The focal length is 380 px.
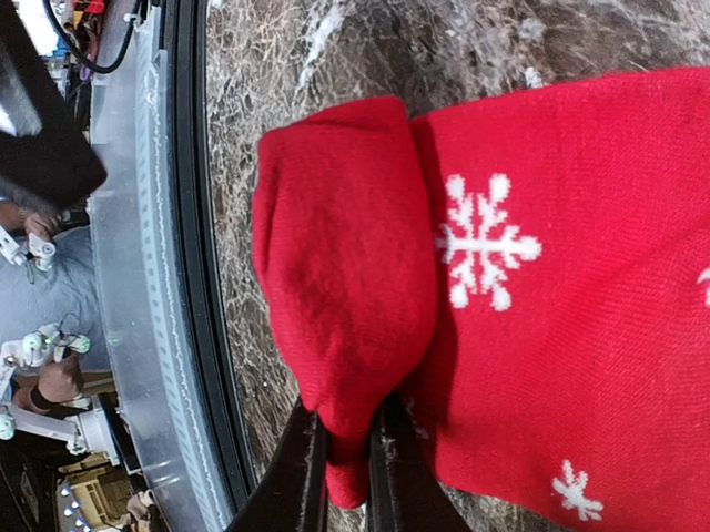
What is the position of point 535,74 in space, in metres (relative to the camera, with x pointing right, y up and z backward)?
(0.035, 0.035, -0.057)

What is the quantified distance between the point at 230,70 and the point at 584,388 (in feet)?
0.51

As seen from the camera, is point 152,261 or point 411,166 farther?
point 152,261

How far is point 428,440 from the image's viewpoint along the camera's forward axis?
0.08m

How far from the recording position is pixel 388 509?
46 mm

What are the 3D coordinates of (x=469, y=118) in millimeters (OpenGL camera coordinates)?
(22, 26, -60)

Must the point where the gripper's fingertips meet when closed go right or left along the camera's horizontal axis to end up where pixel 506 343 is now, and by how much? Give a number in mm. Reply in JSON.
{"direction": "right", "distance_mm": 28}

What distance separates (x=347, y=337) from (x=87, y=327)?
963 mm

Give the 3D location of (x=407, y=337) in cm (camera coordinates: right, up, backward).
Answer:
(1.2, -1.3, -6.9)

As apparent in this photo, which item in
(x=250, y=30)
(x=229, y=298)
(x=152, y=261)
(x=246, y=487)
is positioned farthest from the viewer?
(x=152, y=261)

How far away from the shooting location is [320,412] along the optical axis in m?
0.07

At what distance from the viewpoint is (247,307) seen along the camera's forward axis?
143mm

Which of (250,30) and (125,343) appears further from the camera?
(125,343)

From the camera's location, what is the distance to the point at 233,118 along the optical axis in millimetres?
136

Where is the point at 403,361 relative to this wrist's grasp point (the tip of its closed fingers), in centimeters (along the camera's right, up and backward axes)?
(1.0, 1.2, 1.0)

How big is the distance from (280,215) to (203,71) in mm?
131

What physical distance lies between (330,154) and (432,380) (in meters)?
0.05

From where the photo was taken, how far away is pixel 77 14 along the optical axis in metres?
0.40

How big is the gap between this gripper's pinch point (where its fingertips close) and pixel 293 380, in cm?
5.1

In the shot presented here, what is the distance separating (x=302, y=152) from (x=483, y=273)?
0.04m

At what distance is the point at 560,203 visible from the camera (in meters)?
0.05

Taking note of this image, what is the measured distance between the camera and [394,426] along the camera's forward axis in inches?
2.37

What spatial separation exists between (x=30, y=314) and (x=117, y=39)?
74.3 centimetres

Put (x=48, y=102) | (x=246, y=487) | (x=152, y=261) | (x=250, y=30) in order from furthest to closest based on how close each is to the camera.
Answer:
(x=152, y=261) → (x=246, y=487) → (x=250, y=30) → (x=48, y=102)

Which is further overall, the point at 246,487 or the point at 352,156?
the point at 246,487

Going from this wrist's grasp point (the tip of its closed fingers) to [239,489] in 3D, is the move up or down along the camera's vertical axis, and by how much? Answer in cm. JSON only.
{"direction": "down", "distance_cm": 9.9}

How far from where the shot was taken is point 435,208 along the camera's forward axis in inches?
2.69
